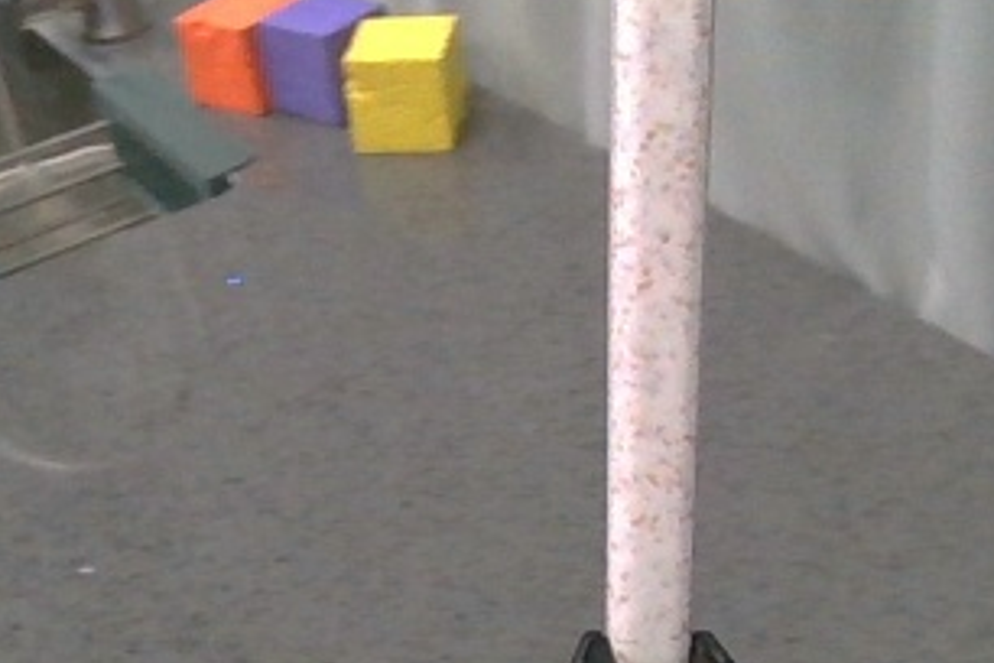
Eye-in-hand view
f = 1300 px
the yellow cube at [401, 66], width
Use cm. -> 7.2 centimetres
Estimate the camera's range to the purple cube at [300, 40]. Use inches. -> 32.0 inches
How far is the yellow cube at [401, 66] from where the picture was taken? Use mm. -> 763 millimetres
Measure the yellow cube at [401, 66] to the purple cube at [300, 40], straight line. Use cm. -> 8.9 centimetres
